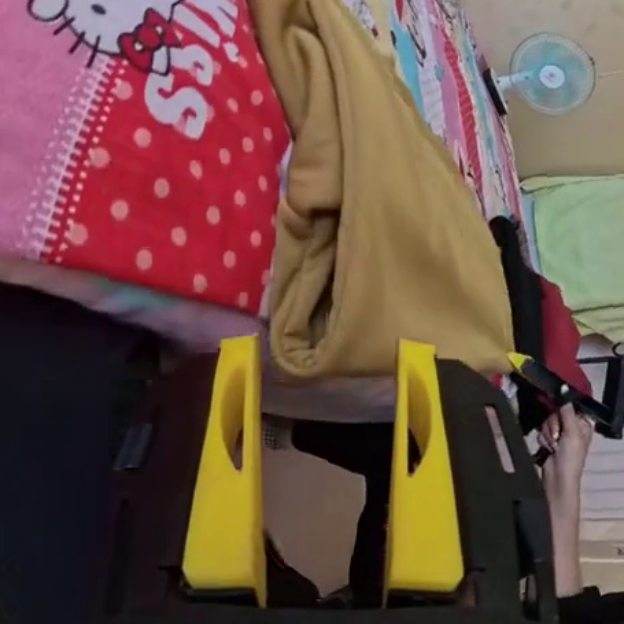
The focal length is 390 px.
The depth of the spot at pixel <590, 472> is 203.5 cm.
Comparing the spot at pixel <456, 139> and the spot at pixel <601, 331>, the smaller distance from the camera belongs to the spot at pixel <456, 139>.
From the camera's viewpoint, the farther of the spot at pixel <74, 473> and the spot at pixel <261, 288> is the spot at pixel <261, 288>.
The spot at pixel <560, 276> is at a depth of 209.0 cm.
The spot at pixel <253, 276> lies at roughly 20.0 cm from the camera.
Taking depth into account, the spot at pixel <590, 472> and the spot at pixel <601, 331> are 96.3 cm apart.
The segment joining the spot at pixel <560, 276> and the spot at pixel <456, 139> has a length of 186.6 cm.
